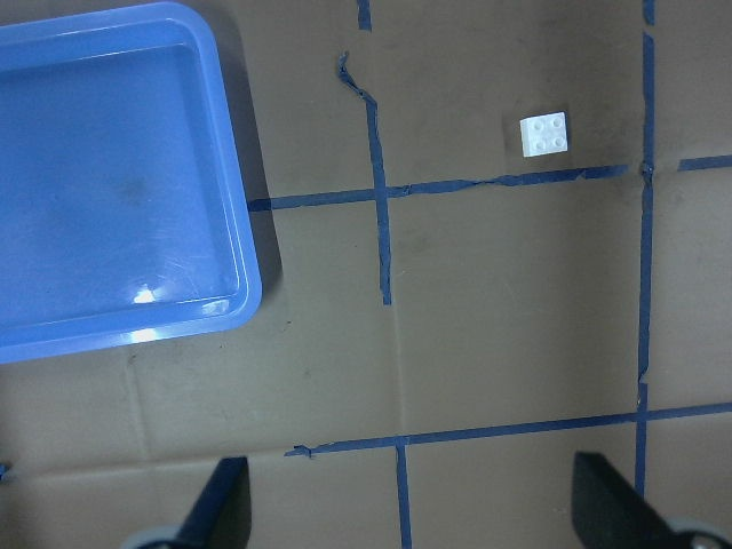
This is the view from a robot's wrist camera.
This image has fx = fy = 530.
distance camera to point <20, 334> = 47.7 cm
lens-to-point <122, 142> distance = 45.0 cm
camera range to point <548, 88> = 45.4 cm
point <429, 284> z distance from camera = 48.6 cm
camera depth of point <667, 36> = 44.8 cm
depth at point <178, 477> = 51.8 cm
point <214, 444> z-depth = 51.2 cm
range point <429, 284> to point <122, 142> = 29.4 cm
